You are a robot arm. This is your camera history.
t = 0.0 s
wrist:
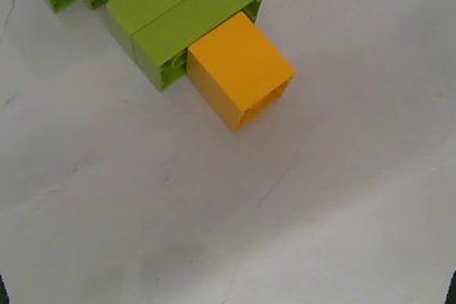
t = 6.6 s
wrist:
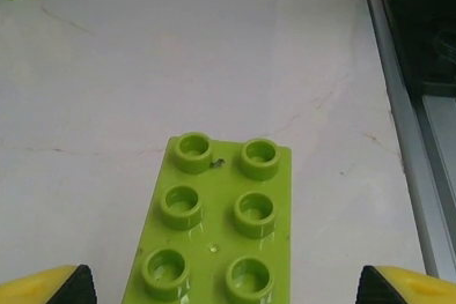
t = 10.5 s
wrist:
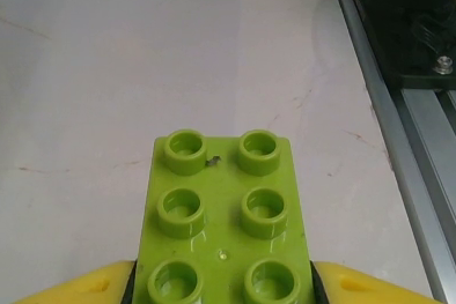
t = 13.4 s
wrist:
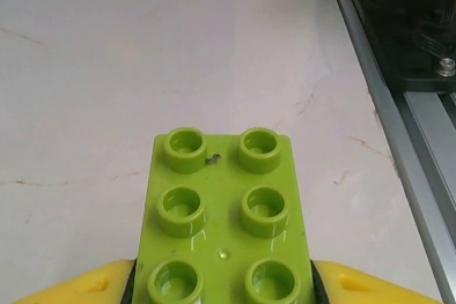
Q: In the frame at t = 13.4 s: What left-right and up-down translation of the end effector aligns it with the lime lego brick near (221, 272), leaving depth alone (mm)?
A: left: 1 and up: 14
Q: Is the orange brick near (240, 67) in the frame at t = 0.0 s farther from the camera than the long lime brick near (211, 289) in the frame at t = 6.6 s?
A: Yes.
